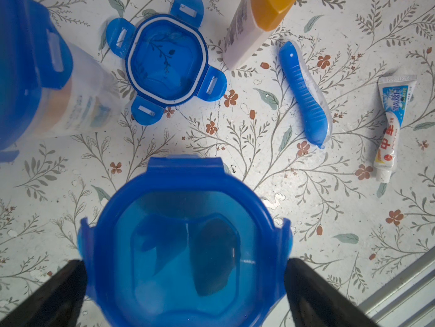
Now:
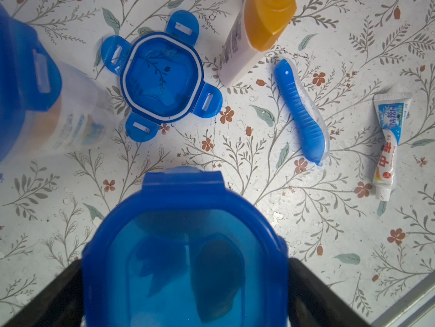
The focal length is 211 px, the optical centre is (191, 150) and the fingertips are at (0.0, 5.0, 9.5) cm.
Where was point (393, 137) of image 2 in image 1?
[396, 120]
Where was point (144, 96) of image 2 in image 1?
[149, 79]
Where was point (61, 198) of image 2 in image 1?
[70, 180]
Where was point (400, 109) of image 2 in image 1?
[404, 92]
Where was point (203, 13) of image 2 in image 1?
out of view
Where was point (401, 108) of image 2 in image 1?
[406, 90]
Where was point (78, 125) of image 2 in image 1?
[87, 106]
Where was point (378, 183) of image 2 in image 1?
[379, 165]
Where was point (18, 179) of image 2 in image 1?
[27, 161]
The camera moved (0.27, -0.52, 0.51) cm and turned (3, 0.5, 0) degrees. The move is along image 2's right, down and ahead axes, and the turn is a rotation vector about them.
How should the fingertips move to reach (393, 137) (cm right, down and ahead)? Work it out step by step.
In image 1: (396, 120)
Lens distortion: small
Without the rotation = (396, 120) rotated by (-3, -0.5, 0) degrees = (391, 131)
Disparity in y = 131 - 137 = -6 px, too small to triangulate
Estimated depth: about 21.5 cm
Right of the camera: about 20.8 cm
Down from the camera: about -1.2 cm
From the fingertips = (right, down, depth) - fingertips = (20.8, -1.2, 21.5) - (0.0, 5.0, 9.5) = (20.8, -6.2, 12.0) cm
Between the fingers? no
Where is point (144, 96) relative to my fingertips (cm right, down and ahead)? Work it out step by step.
In image 1: (149, 79)
Lens distortion: small
Without the rotation = (149, 79) rotated by (-3, -0.5, 0) degrees = (148, 91)
Disparity in y = 91 - 96 = -5 px, too small to triangulate
Estimated depth: about 21.9 cm
Right of the camera: about -4.9 cm
Down from the camera: about -5.3 cm
From the fingertips = (right, down, depth) - fingertips = (-4.9, -5.3, 21.9) - (0.0, 5.0, 9.5) = (-4.9, -10.3, 12.4) cm
Between the fingers? no
